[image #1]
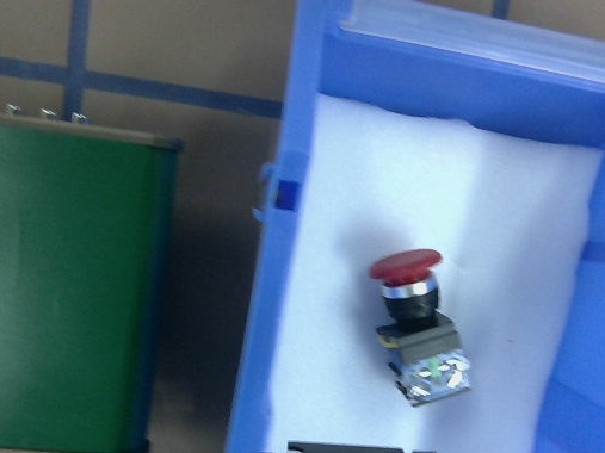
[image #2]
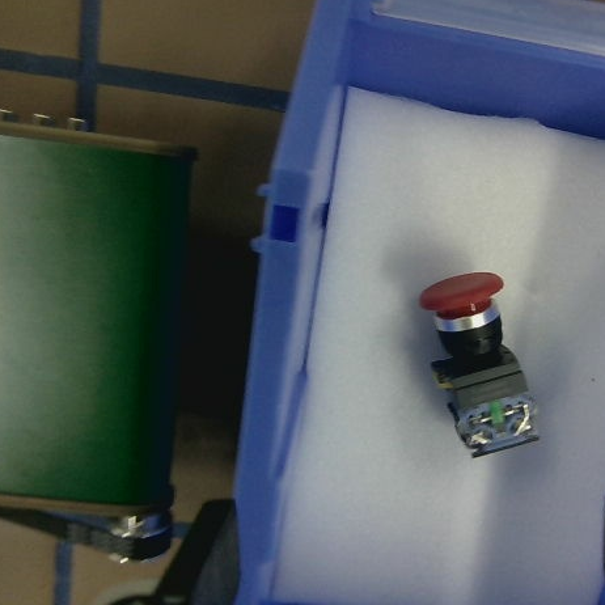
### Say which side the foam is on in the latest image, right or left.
Right

